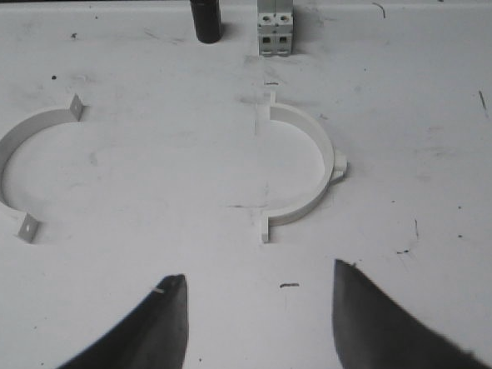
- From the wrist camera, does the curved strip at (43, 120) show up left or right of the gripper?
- Left.
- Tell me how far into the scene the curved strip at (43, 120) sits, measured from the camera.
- Approximately 404 millimeters.
